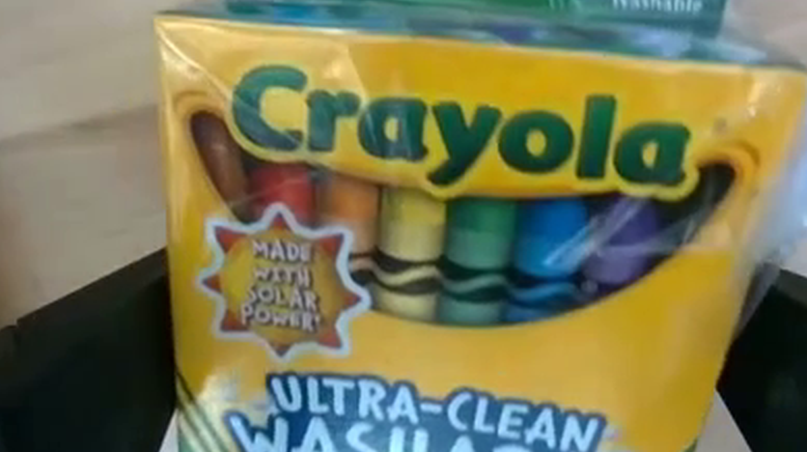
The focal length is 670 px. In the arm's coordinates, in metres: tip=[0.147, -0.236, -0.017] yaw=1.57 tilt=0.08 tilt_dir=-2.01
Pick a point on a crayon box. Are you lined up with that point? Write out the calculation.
Crayon box: pixel (480, 266)
Where the gripper would land: (433, 276)
Gap right in the image ≈ 0.005 m
Gap up in the image ≈ 0.019 m
Image right, in the arm's axes = (cos(yaw), sin(yaw)) = (cos(1.57), sin(1.57)) = (0.001, 1.000)
Image up, in the arm's axes = (-sin(yaw), cos(yaw)) = (-1.000, 0.001)
Move = gap right · image right + gap up · image up = 0.005 · (0.001, 1.000) + 0.019 · (-1.000, 0.001) = (-0.019, 0.005) m
Goal = tip + move = (0.147, -0.236) + (-0.019, 0.005) = (0.128, -0.231) m
Distance to move = √((-0.019)² + 0.005²) = 0.01965 m
Lined up (within 0.02 m)? 0.01965 < 0.02, so yes
